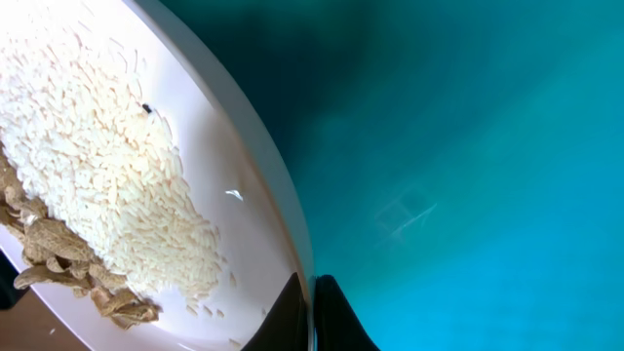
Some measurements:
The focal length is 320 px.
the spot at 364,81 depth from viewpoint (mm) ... 120
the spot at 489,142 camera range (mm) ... 121
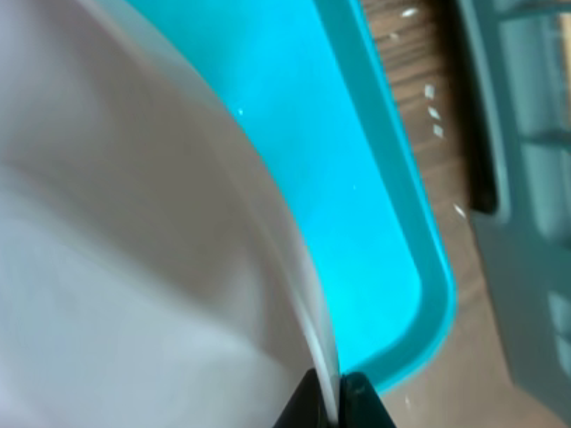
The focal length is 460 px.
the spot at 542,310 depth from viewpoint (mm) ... 234
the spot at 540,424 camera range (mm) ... 331
